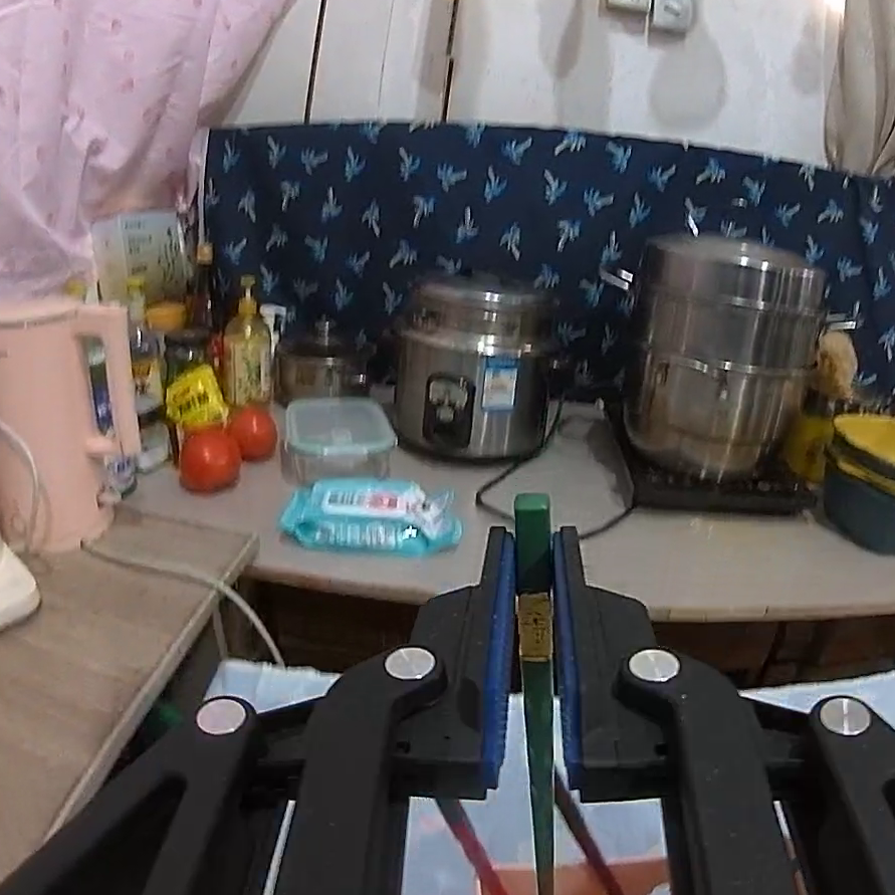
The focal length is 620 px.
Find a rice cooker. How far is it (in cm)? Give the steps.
Pixel: (477, 384)
Edges: (467, 461), (476, 277)
Apparent size = sqrt((476 - 467)**2 + (461 - 277)**2) = 184 px
True size ~ 26.3 cm
Depth = focal length * true size / apparent size = 620 * 26.3 / 184 = 88.6 cm
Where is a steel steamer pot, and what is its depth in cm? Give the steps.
Pixel: (723, 354)
Edges: (715, 236), (715, 480)
Apparent size = 480 - 236 = 244 px
True size ~ 33.6 cm
Depth = focal length * true size / apparent size = 620 * 33.6 / 244 = 85.4 cm
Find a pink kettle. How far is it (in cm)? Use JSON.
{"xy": [50, 424], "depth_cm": 45.8}
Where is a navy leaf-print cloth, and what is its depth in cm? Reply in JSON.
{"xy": [563, 233], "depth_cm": 108.6}
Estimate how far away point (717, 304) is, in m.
0.769
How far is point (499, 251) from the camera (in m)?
1.097
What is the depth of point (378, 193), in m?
1.070
